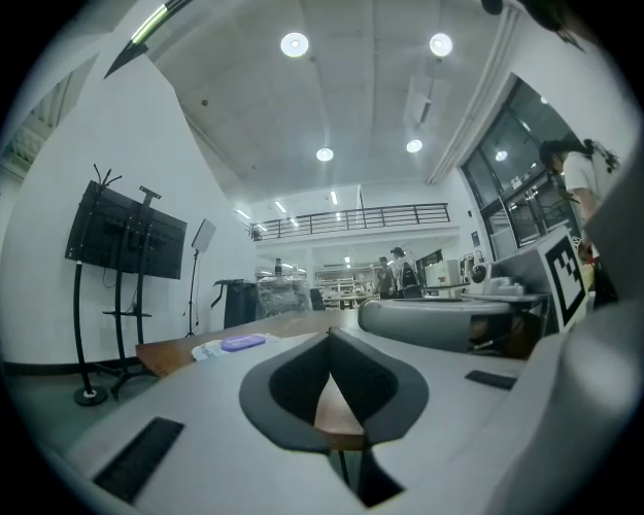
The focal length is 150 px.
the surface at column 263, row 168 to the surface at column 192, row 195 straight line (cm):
428
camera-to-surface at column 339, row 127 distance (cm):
390
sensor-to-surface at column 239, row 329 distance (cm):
53
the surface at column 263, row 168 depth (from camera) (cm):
530
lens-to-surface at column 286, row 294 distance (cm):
157
